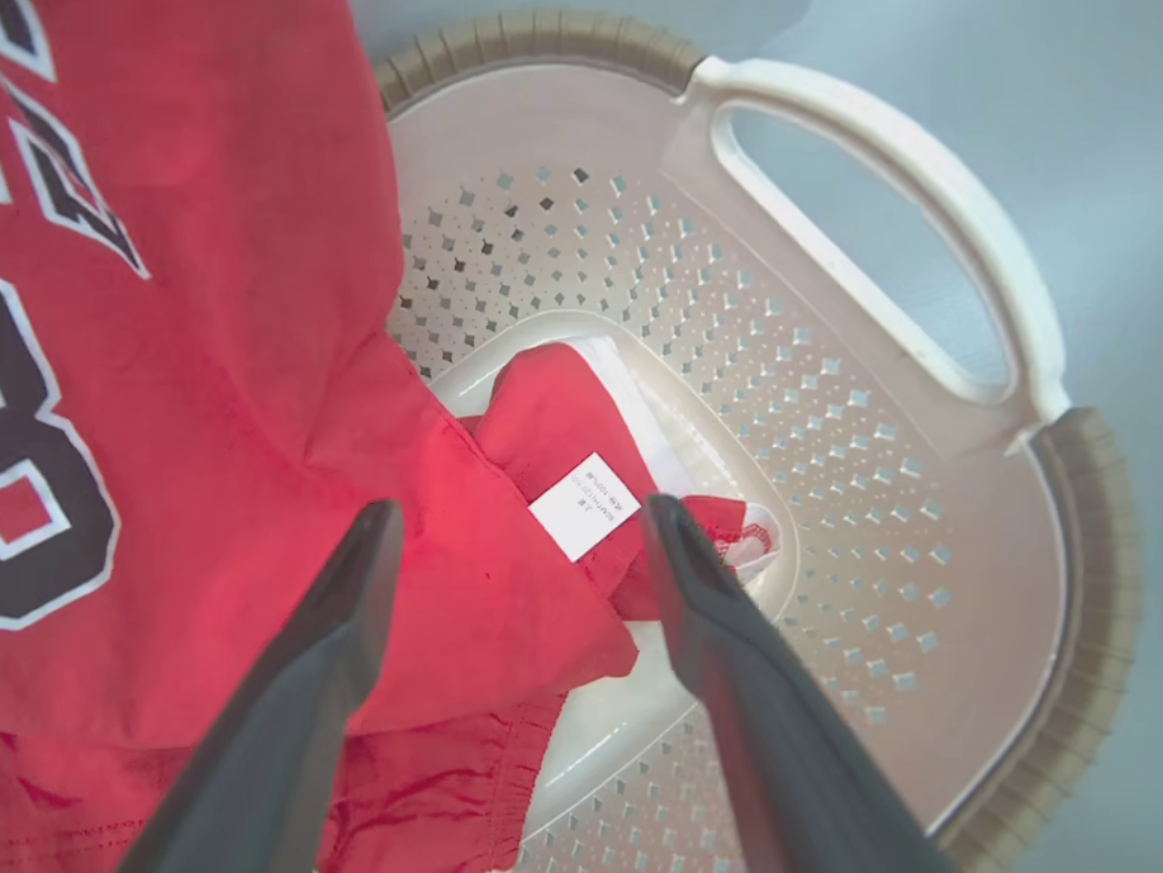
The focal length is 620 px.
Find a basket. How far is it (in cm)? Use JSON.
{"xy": [946, 646], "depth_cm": 14.8}
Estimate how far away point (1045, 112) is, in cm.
27.6
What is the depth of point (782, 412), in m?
0.199
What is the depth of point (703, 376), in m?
0.221
